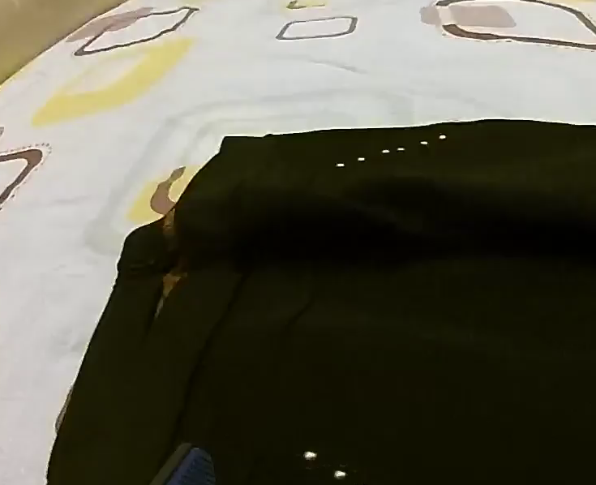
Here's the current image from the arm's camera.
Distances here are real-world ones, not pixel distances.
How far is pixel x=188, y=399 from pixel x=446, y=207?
Roughly 16.0 cm.
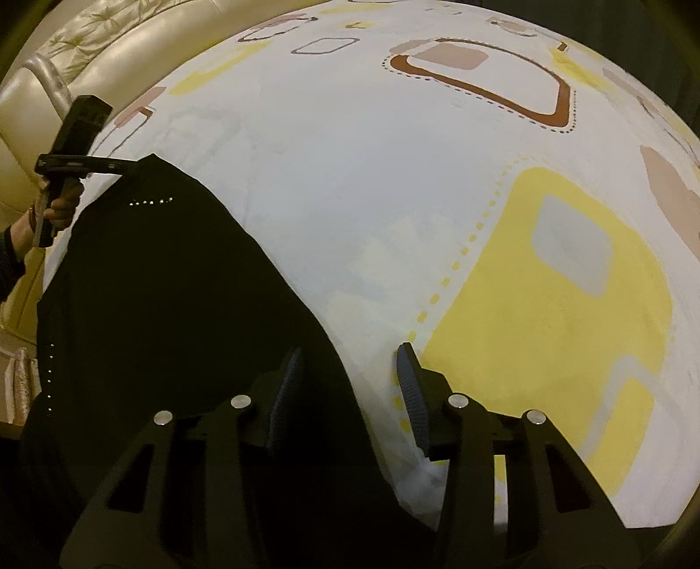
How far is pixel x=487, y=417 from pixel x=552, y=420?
Roughly 6.2 cm.
